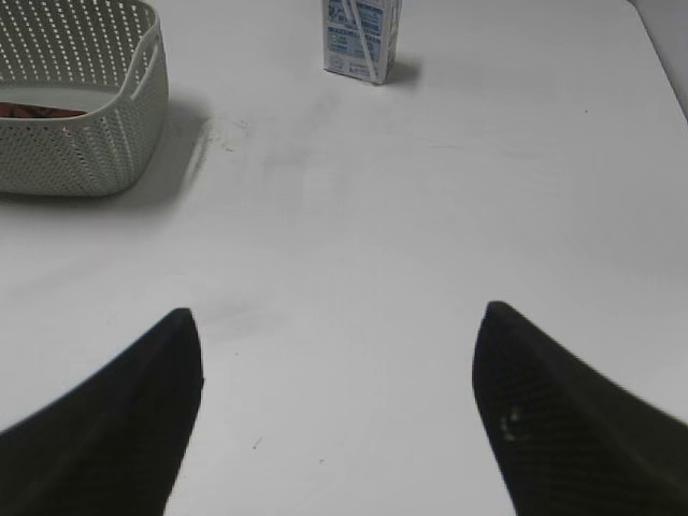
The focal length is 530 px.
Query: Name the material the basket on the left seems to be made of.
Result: It looks like plastic.
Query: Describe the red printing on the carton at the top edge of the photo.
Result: The printing is blue, not red.
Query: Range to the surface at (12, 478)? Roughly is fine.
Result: About 0.06 meters
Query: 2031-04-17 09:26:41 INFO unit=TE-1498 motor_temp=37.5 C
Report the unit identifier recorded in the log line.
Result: TE-1498
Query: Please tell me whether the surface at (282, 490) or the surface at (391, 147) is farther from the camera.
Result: The surface at (391, 147)
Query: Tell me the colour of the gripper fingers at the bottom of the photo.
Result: The gripper fingers are black.
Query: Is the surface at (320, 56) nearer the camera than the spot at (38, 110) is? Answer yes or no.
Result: No
